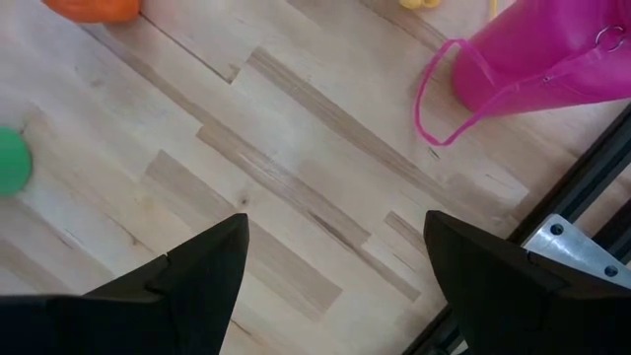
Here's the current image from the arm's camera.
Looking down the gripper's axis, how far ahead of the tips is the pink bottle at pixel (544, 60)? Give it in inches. 2.6 inches
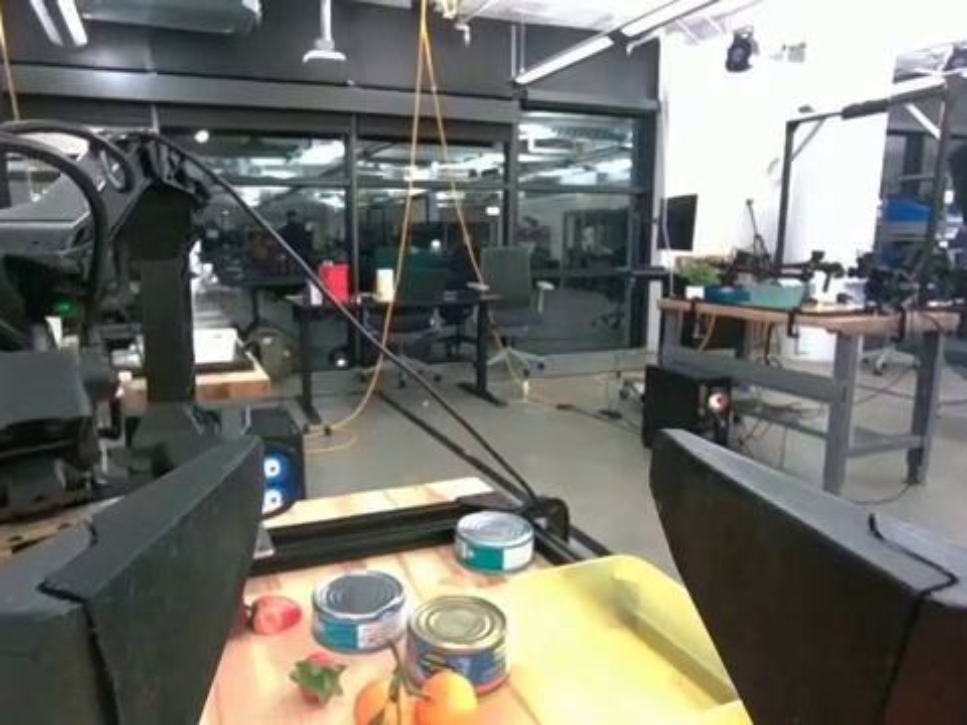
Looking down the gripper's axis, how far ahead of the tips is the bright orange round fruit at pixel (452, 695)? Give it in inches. 9.4 inches
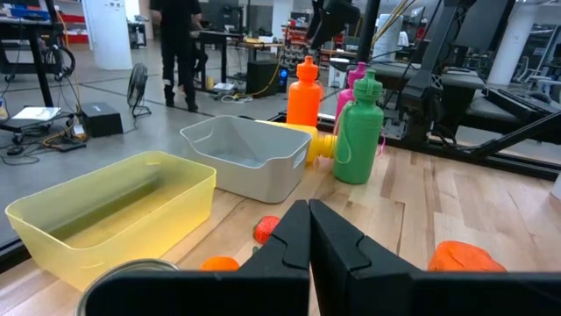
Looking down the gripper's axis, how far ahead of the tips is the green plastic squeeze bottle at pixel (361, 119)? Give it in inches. 14.4 inches
